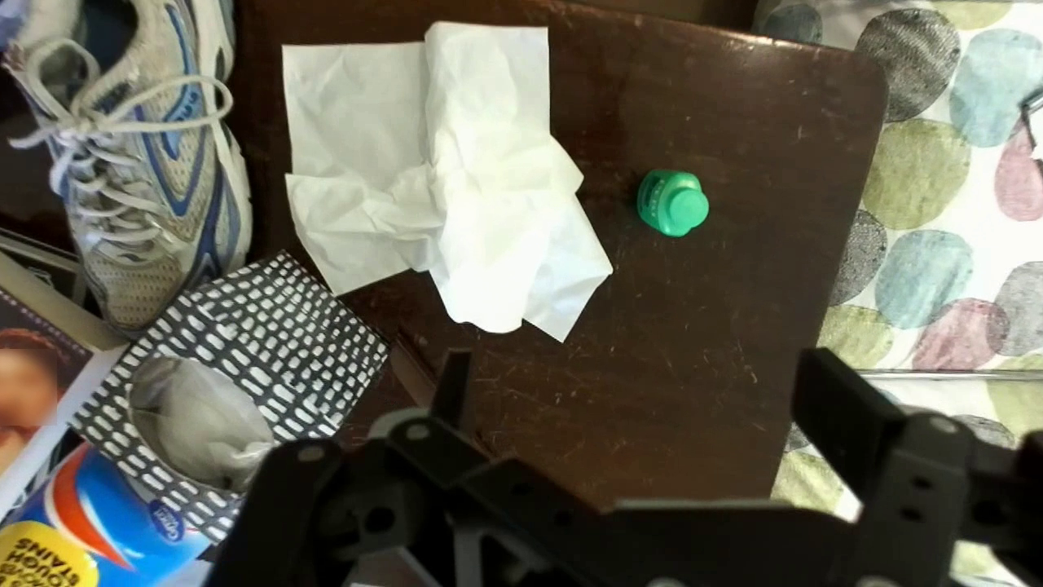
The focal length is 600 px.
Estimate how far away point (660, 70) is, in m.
0.409
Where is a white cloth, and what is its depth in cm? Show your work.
Position in the image: (436, 178)
Opposite edges: (293, 213), (578, 169)
Apparent size = √((578 − 293)² + (213 − 169)²) = 288 px
True size ≈ 19.7 cm
Distance from the camera = focal length × true size / apparent size = 600 × 19.7 / 288 = 41.0 cm
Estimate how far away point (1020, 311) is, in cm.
81.6
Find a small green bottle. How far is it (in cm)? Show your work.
Position in the image: (671, 198)
Opposite edges: (669, 235), (676, 171)
Apparent size = √((676 − 669)² + (235 − 171)²) = 64 px
True size ≈ 3.8 cm
Distance from the camera = focal length × true size / apparent size = 600 × 3.8 / 64 = 35.6 cm
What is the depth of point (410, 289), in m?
0.451
